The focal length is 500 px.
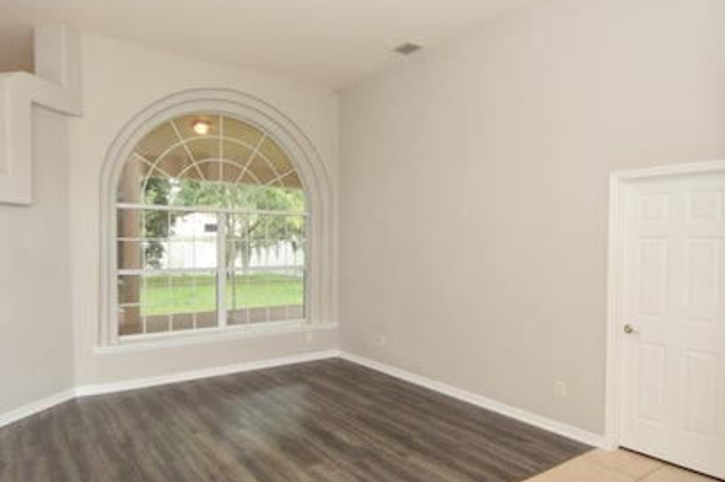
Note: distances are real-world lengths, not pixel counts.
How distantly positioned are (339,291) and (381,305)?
92 centimetres

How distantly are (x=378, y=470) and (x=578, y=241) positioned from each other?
226 centimetres

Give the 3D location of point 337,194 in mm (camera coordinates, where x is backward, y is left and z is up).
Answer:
(-6663, 315, 600)

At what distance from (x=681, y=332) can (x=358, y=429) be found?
249 cm

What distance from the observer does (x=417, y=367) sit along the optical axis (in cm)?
534

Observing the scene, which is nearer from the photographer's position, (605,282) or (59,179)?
(605,282)

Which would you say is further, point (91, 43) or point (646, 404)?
point (91, 43)

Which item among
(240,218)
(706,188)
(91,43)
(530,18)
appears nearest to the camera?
(706,188)

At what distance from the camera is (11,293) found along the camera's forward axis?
437cm

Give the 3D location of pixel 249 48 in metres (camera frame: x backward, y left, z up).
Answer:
(-5.31, 1.15, 1.95)

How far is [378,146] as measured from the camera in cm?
599

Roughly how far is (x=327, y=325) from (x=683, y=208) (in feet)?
14.4

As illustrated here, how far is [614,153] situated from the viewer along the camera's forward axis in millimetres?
3607

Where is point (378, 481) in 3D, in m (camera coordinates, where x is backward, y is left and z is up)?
(-3.14, -0.11, -1.55)

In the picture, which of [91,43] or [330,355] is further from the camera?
[330,355]

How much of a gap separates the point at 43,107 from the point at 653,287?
5247 millimetres

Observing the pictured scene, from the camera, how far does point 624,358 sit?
11.7 feet

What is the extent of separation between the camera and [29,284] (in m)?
4.54

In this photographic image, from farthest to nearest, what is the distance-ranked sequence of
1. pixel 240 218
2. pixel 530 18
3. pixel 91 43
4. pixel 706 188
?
pixel 240 218, pixel 91 43, pixel 530 18, pixel 706 188

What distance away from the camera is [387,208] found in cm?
586

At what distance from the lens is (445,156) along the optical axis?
5.06 meters

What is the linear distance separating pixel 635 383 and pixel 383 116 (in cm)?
386

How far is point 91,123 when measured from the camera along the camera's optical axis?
5070 millimetres
